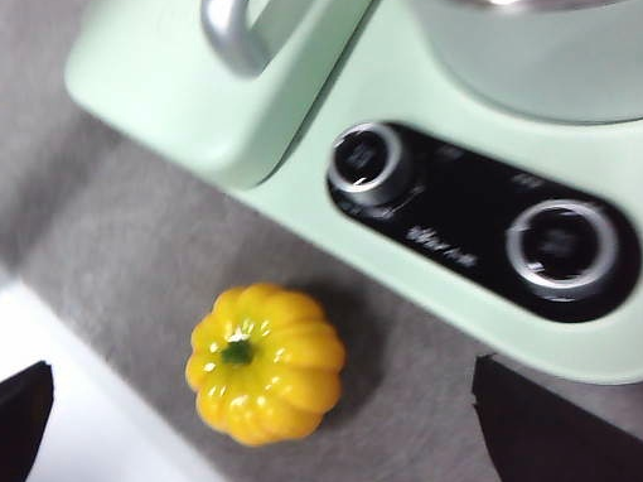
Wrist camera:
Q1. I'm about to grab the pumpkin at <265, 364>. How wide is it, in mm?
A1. Something like 80 mm.

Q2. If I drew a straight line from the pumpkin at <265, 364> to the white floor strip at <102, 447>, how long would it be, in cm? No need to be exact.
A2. Around 17 cm.

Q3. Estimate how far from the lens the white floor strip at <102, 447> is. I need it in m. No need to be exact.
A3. 0.37 m, roughly.

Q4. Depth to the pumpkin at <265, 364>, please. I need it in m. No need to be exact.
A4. About 0.27 m from the camera.

